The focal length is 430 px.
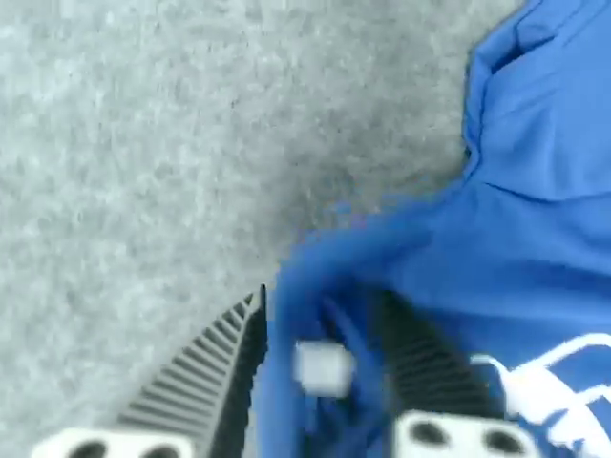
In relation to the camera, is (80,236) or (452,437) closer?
(452,437)

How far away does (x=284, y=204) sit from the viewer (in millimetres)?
162

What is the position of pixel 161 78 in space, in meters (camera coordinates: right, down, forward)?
(-0.053, -0.057, 0.161)

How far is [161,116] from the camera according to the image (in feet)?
0.531

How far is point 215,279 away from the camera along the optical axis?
0.164 meters

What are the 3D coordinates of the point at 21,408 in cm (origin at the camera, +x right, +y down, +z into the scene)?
(-10.9, 6.9, 16.6)

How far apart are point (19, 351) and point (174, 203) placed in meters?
0.083

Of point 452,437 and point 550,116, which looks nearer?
point 452,437

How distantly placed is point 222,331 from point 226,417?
2.6cm

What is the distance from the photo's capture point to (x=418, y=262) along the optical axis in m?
0.150

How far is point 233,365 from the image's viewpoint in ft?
0.319

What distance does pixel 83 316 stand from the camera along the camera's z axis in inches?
6.49

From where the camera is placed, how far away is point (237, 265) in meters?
0.163

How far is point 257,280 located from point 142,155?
0.064 meters

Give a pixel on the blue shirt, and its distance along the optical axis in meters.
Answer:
(536, 218), 0.149 meters

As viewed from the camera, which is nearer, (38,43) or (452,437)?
(452,437)

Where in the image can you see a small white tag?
[321,366]

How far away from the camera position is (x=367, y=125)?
16.0 cm
